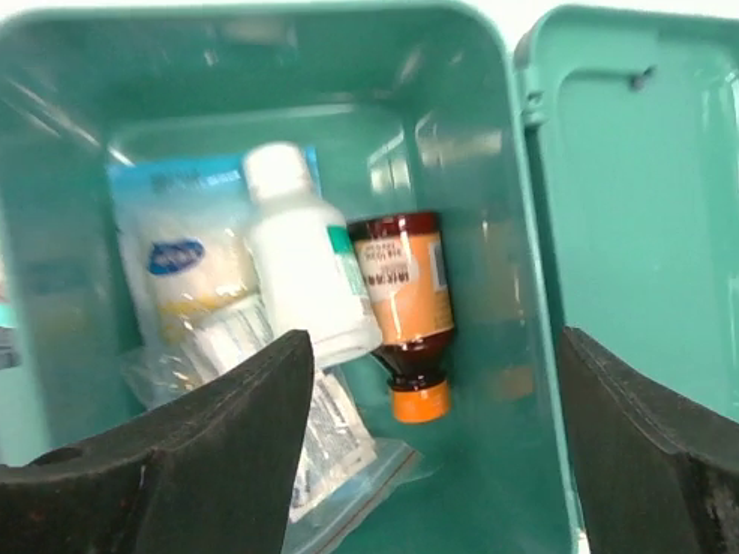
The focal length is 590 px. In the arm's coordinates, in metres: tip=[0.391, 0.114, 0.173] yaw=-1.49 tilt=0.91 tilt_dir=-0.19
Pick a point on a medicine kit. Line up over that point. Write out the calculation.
Medicine kit: pixel (66, 81)
Going straight down, the gripper lands at: (361, 308)
Gap right in the picture ≈ -0.102 m
Gap up in the picture ≈ 0.081 m
Picture right, in the arm's axes = (cos(yaw), sin(yaw)) = (cos(-1.49), sin(-1.49)) = (0.081, -0.997)
Picture up, in the arm's axes = (-sin(yaw), cos(yaw)) = (0.997, 0.081)
Move = gap right * picture right + gap up * picture up = -0.102 * (0.081, -0.997) + 0.081 * (0.997, 0.081) = (0.072, 0.108) m
Goal = tip + move = (0.391, 0.114) + (0.072, 0.108) = (0.463, 0.222) m
Length of the move = sqrt(0.072^2 + 0.108^2) = 0.130 m
Lined up already (within 0.02 m)? 0.130 >= 0.02, so no
